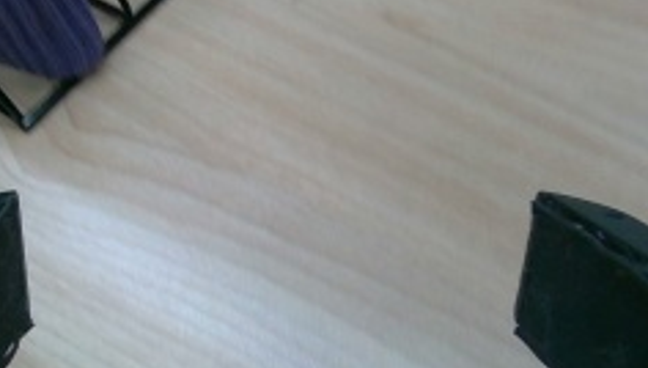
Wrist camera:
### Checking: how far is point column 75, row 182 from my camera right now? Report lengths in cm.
About 20.1 cm

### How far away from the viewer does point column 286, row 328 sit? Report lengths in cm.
About 17.9 cm

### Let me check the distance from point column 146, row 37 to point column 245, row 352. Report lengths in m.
About 0.135 m

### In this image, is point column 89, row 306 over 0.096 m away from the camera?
Yes

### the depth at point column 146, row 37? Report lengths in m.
About 0.236 m

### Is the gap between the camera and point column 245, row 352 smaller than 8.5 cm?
No

